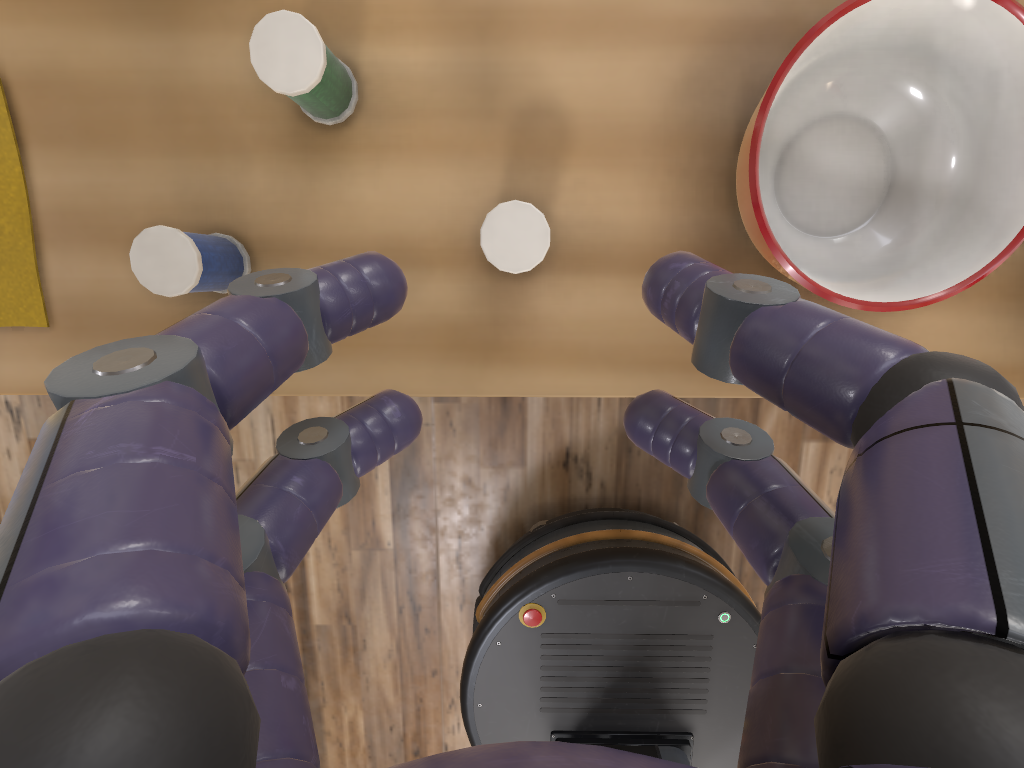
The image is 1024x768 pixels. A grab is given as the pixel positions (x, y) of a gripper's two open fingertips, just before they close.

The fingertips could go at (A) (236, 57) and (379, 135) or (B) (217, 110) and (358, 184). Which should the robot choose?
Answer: A

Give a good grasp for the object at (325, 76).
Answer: [[281, 125], [351, 32]]

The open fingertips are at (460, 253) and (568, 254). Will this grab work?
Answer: Yes

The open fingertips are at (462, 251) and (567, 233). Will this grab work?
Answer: Yes

